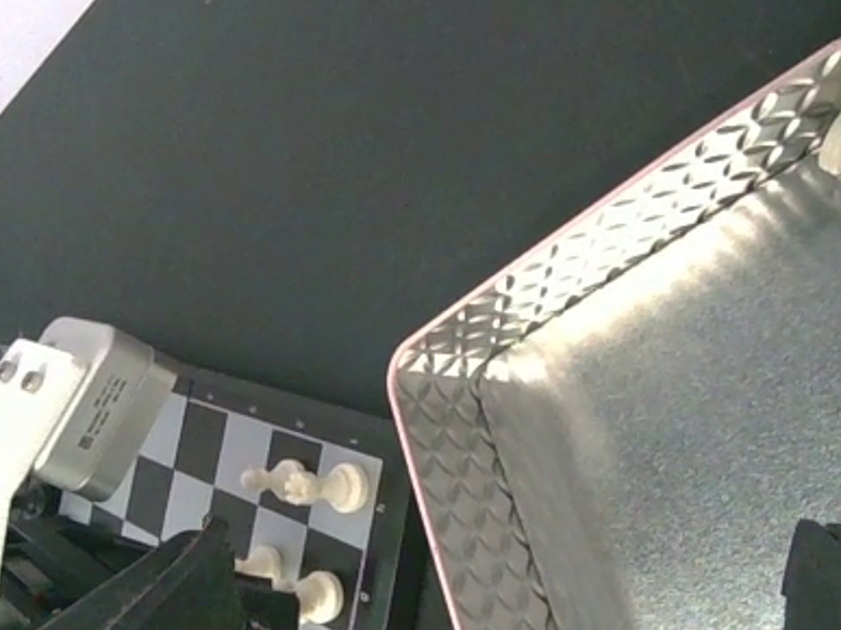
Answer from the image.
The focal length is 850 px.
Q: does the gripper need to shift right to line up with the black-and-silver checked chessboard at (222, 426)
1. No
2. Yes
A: 1
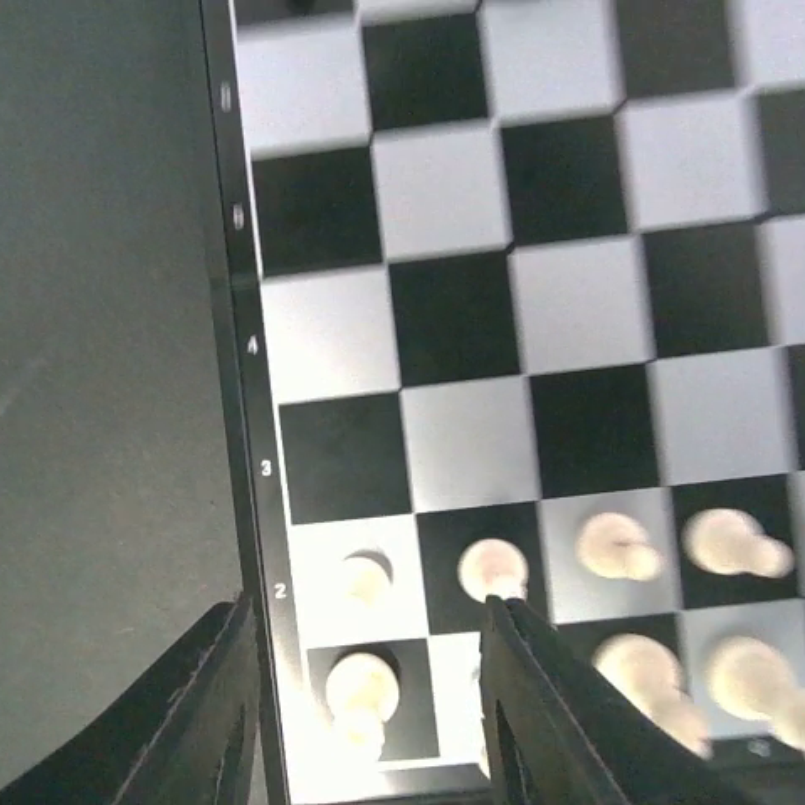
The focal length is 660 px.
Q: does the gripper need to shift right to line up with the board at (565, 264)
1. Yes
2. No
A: 1
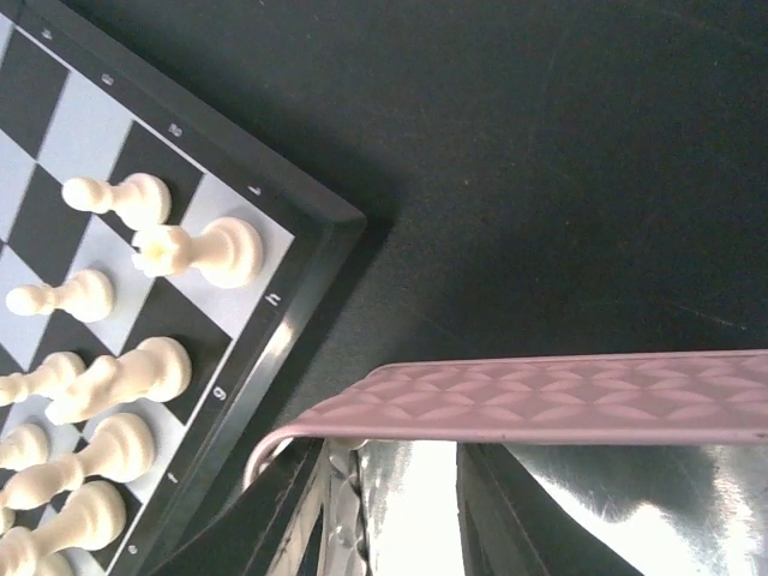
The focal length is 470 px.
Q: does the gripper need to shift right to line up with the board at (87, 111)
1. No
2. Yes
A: 1
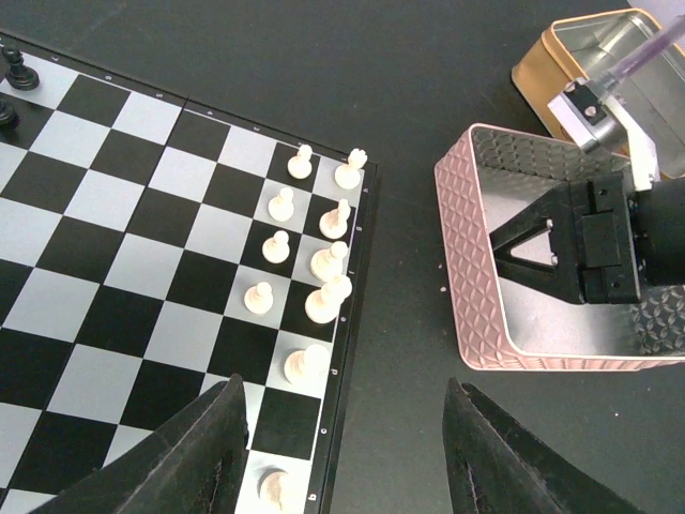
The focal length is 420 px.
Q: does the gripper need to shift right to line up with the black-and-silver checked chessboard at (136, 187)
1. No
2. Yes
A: 1
